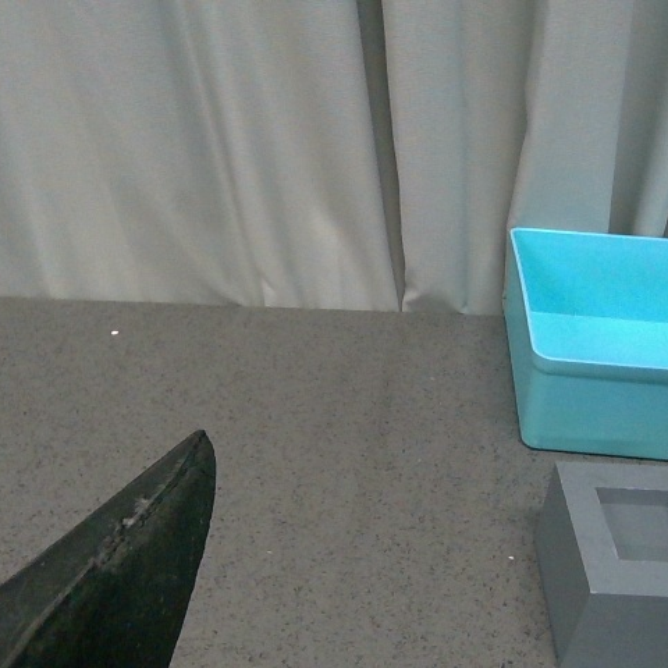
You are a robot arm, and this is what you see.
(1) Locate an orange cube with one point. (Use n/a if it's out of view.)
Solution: n/a
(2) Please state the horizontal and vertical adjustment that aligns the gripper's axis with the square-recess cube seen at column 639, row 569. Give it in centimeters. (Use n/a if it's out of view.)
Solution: right by 12.4cm, down by 18.4cm
